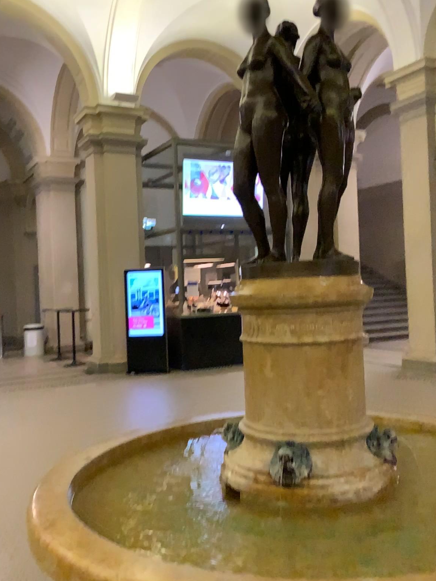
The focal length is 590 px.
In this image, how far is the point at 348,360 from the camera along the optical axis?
2070mm

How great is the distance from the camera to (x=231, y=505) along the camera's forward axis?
213 cm

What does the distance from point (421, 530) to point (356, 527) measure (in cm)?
21

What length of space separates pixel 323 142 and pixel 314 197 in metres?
0.20

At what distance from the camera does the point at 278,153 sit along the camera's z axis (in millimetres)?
2058

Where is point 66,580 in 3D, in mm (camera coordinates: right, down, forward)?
(-394, 754, 1576)

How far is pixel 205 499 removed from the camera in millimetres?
2201

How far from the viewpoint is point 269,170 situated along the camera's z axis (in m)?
2.07

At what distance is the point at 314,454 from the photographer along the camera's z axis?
201 centimetres

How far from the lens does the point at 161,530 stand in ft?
6.66

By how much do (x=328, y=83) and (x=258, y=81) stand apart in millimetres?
256

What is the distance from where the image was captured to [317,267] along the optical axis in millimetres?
2033

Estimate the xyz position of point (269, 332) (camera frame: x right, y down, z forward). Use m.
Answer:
(0.18, 0.14, 2.06)

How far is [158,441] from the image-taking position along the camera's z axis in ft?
9.32

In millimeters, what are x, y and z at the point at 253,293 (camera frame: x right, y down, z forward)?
(123, 9, 2064)

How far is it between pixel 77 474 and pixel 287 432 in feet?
2.88
